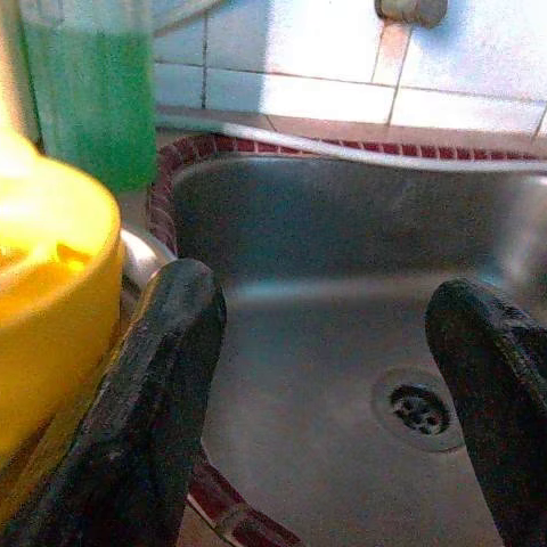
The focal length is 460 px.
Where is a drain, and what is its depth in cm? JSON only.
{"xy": [418, 407], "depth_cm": 37.7}
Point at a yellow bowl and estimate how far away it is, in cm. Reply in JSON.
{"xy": [5, 367], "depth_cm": 9.7}
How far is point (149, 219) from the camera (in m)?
0.251
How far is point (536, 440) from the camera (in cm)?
6.4
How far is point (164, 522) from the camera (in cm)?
6.5
